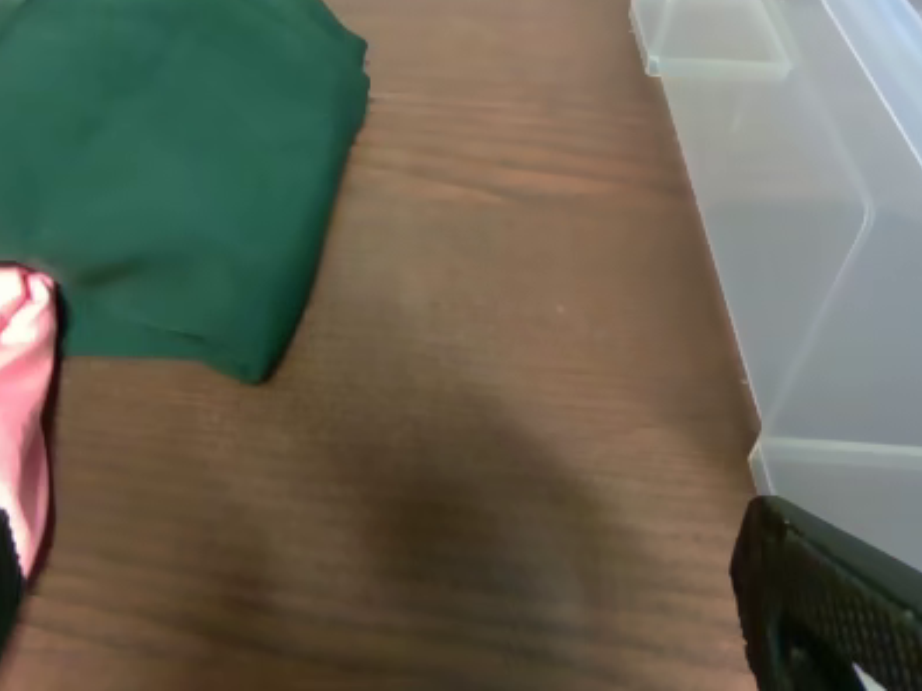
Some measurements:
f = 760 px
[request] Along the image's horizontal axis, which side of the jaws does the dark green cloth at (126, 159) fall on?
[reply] Left
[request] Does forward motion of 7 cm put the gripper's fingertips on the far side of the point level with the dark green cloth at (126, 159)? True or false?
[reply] False
